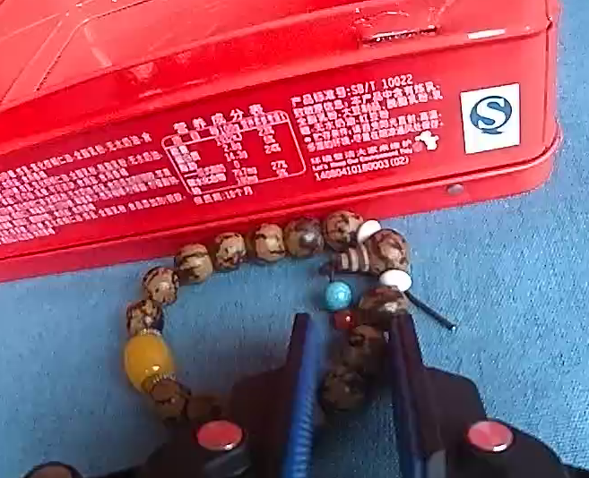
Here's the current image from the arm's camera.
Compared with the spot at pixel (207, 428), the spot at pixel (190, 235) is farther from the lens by 8 cm.
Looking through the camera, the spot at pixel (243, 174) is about 14 cm away.
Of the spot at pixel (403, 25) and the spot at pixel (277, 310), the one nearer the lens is the spot at pixel (403, 25).
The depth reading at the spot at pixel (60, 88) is 12 cm.
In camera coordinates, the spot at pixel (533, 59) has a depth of 12 cm.
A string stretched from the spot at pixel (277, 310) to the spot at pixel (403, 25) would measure 8 cm.
